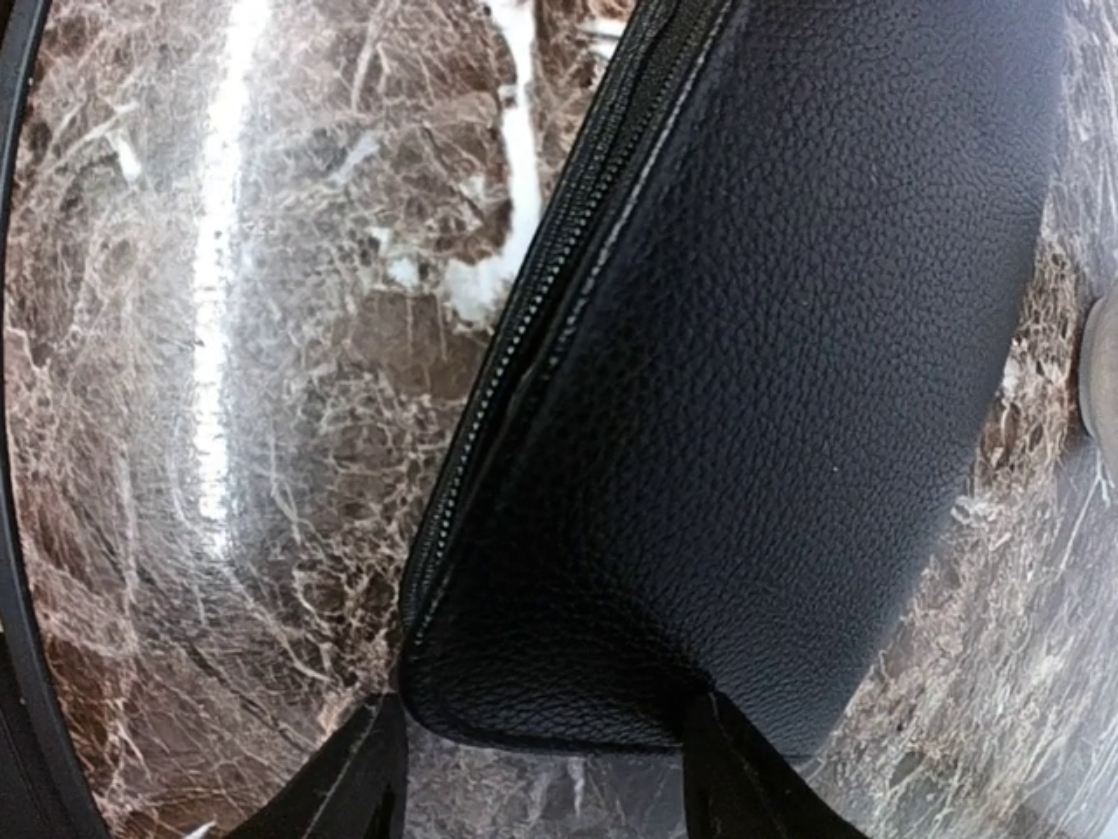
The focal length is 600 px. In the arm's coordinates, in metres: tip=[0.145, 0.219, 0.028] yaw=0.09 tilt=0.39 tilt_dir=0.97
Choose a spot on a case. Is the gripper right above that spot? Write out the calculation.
Case: pixel (786, 385)
Spot straight below the gripper: (541, 716)
Error right in the picture ≈ 0.041 m
Error up in the picture ≈ 0.058 m
Picture right, in the arm's axes = (cos(yaw), sin(yaw)) = (cos(0.09), sin(0.09)) = (0.996, 0.090)
Picture up, in the arm's axes = (-sin(yaw), cos(yaw)) = (-0.090, 0.996)
Move = error right × picture right + error up × picture up = 0.041 × (0.996, 0.090) + 0.058 × (-0.090, 0.996) = (0.036, 0.061) m
Target = tip + move = (0.145, 0.219) + (0.036, 0.061) = (0.181, 0.280) m
Distance to move = √(0.036² + 0.061²) = 0.071 m
Lined up (within 0.02 m)? 0.071 ≥ 0.02, so no
